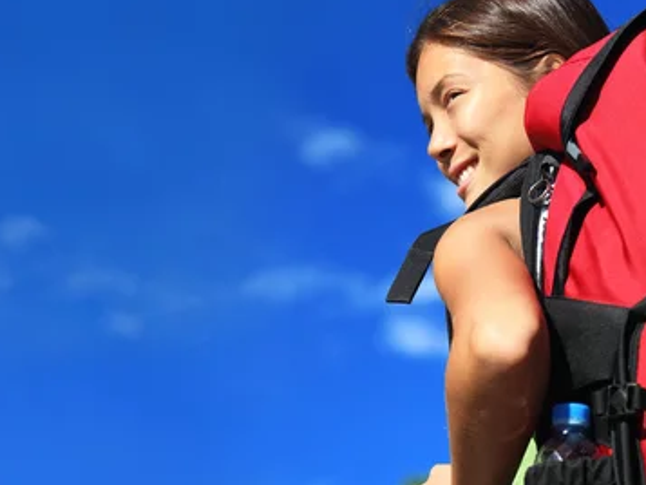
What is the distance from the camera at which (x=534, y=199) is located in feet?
8.20

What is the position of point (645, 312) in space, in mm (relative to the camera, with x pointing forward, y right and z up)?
(2076, 564, -122)

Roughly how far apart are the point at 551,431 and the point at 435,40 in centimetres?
139

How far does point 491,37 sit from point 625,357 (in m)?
1.32

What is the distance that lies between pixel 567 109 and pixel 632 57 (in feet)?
0.53

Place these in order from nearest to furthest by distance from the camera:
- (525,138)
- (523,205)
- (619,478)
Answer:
(619,478) < (523,205) < (525,138)

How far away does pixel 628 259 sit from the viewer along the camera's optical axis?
2.19 meters

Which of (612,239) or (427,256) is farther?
(427,256)

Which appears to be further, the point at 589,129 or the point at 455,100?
the point at 455,100

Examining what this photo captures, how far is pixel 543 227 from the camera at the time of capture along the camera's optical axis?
8.06ft

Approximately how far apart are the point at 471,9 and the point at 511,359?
1.45 metres

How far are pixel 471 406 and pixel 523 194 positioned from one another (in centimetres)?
54

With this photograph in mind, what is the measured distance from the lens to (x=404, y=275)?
9.28ft

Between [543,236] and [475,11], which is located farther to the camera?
[475,11]

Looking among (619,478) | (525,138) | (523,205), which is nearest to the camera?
(619,478)

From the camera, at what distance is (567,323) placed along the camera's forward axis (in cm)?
223

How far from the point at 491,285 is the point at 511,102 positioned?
37.1 inches

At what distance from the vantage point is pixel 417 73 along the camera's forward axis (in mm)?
3326

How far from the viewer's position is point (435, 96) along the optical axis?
3179 mm

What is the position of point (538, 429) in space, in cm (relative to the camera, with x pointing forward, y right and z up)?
(232, 42, -36)

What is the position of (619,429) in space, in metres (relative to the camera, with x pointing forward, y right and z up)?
(2.06, 0.51, -0.33)

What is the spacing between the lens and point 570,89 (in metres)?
2.38

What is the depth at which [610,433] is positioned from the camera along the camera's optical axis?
2.12 meters
